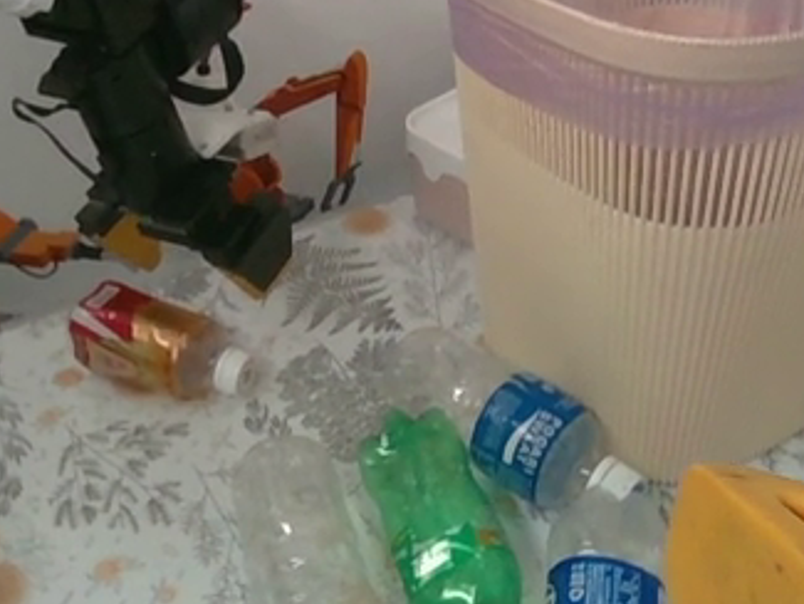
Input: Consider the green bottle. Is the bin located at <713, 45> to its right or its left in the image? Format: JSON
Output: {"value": "right"}
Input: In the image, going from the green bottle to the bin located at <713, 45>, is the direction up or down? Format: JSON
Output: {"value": "up"}
